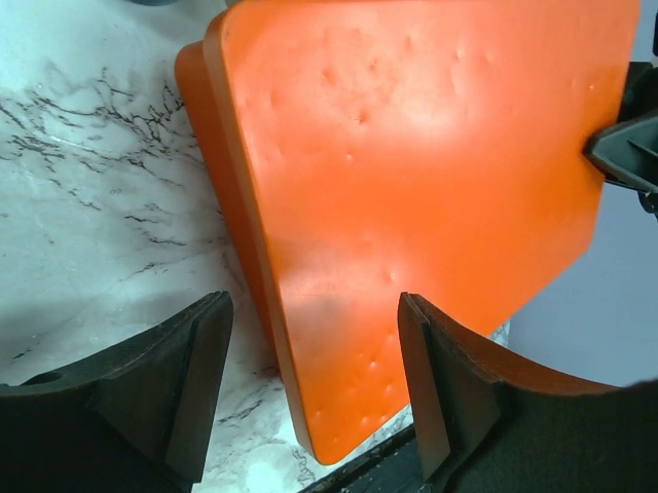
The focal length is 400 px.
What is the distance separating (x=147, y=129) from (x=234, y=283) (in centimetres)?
8.4

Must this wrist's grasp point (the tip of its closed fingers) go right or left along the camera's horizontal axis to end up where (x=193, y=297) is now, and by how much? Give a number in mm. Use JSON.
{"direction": "left", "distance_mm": 58}

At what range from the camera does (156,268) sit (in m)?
0.172

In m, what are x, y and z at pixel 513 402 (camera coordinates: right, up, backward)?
(0.026, -0.022, -0.058)

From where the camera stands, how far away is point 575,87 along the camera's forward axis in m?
0.260

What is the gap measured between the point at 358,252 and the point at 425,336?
66 mm

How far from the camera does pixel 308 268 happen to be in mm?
155

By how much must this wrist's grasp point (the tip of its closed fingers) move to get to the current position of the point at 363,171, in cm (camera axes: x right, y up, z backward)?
(1.9, 5.0, -0.9)

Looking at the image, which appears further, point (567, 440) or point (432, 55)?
point (432, 55)

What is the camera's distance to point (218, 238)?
19.7 centimetres

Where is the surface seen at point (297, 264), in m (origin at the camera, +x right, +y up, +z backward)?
(-0.013, -0.005, -0.151)

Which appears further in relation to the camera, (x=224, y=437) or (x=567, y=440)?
(x=224, y=437)

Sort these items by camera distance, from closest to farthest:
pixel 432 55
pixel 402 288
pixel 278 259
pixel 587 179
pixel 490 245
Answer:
pixel 278 259 < pixel 432 55 < pixel 402 288 < pixel 490 245 < pixel 587 179

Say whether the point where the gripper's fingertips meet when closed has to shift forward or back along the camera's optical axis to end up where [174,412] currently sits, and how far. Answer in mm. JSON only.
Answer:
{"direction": "back", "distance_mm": 54}

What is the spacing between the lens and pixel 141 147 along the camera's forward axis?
0.162 metres

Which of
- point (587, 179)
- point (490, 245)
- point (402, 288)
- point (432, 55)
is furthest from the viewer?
point (587, 179)

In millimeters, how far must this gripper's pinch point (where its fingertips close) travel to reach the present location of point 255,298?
76

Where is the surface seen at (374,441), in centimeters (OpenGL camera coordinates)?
(3.7, -16.7, -35.3)

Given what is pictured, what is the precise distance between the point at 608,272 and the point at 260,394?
0.718 metres

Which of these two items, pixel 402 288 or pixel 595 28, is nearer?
pixel 402 288

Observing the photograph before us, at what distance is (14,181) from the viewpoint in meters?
0.129

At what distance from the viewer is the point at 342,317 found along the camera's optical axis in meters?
0.173

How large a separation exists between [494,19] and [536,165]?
9.9 centimetres

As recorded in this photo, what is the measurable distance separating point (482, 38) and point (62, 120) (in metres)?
0.179

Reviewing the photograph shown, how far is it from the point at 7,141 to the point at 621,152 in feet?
1.185

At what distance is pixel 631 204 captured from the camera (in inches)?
27.61

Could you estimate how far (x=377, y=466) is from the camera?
1.176ft
